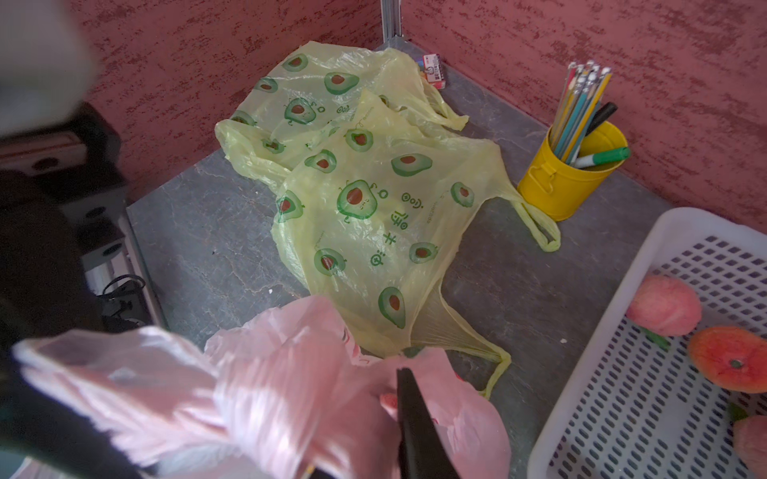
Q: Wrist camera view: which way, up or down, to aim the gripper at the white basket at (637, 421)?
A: Down.
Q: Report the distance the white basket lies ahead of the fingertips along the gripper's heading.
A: 12.5 cm.
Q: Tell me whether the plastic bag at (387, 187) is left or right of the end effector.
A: Right.
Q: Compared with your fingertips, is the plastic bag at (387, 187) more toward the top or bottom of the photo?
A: Top.
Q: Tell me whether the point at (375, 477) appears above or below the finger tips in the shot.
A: Below.
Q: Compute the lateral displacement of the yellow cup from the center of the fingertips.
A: Right 23.7 cm.
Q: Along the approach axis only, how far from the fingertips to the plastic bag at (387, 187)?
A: 35.7 cm.
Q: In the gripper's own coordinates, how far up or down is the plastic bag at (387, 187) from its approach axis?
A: Down 4.1 cm.
